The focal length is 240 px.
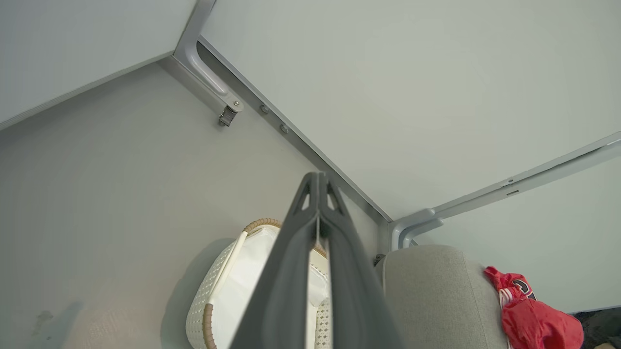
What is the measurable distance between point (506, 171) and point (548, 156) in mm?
114

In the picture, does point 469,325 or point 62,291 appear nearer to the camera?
point 62,291

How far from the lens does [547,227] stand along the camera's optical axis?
83.6cm

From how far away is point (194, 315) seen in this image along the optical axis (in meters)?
0.389

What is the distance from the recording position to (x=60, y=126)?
16.60 inches

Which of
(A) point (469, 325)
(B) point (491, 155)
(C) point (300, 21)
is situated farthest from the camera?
(B) point (491, 155)

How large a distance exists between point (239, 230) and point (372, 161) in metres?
0.505

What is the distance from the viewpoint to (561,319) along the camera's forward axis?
0.456m

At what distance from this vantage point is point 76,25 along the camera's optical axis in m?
0.298

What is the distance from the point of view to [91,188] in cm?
41.7

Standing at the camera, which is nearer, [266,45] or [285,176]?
[266,45]

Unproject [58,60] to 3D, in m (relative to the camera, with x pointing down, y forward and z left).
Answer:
(-0.183, 0.315, 0.371)

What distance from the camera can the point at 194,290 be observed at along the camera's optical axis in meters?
0.463

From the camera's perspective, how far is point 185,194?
1.762 ft

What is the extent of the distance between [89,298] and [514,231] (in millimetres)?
1257

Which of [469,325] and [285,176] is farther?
[285,176]

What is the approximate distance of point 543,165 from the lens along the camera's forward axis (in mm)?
699

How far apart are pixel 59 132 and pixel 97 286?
11.84 inches

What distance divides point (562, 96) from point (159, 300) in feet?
3.392

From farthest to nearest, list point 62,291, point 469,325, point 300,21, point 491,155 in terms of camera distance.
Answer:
point 491,155
point 300,21
point 469,325
point 62,291

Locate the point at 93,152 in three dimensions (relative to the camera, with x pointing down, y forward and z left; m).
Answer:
(-0.065, 0.443, 0.432)

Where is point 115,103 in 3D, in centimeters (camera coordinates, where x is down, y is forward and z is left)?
(-19.0, 51.6, 45.0)

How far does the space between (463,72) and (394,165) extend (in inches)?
13.13
